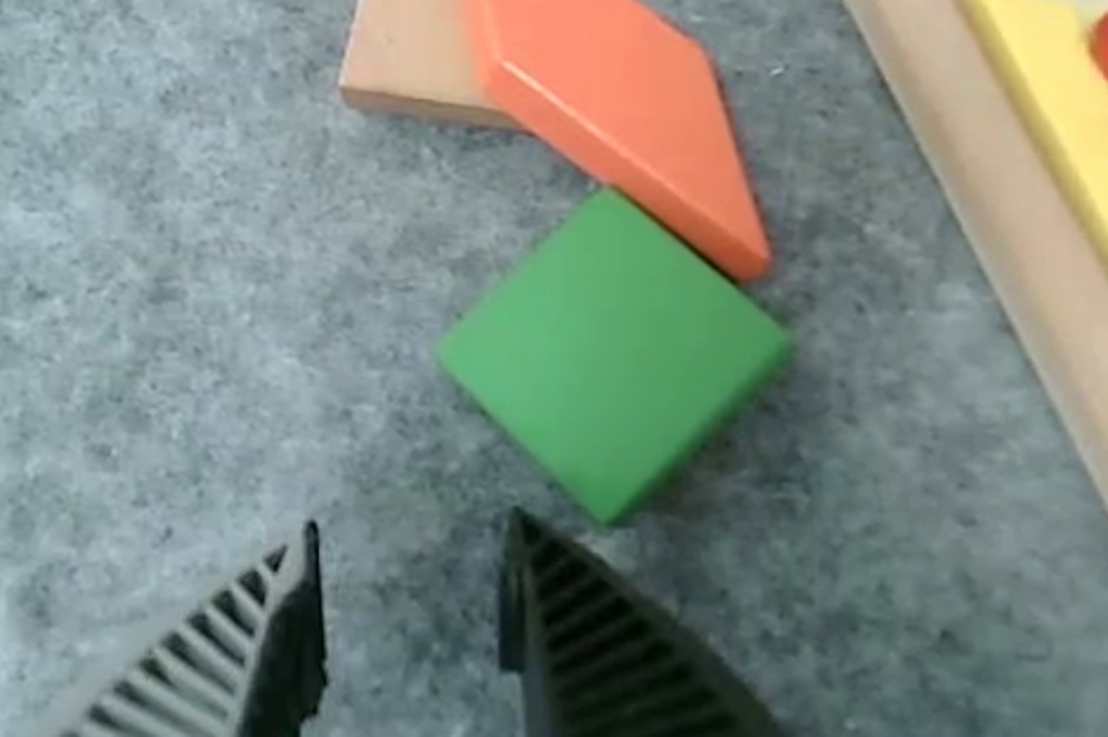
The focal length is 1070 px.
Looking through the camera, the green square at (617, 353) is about 5 inches away.
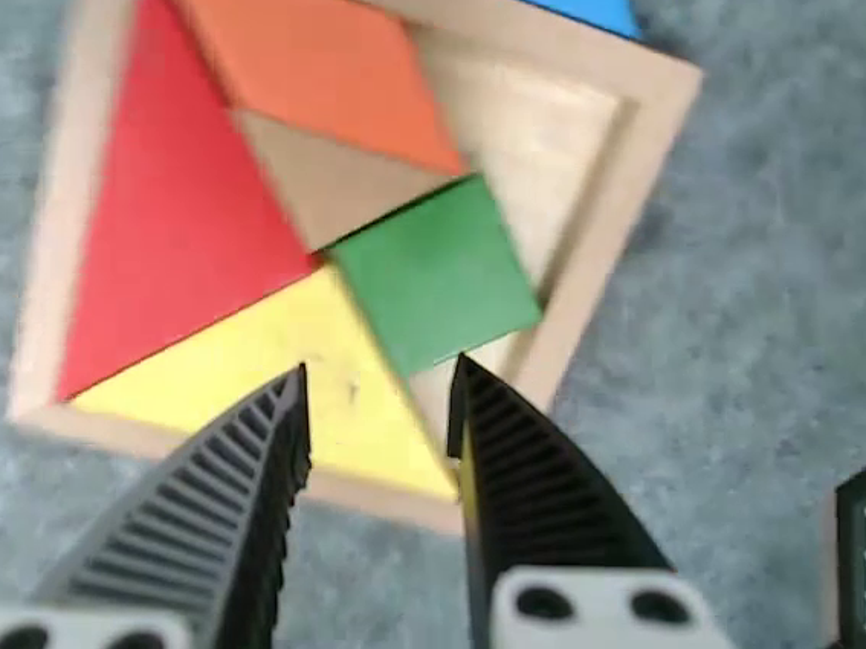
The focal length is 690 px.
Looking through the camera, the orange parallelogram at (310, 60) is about 5 inches away.
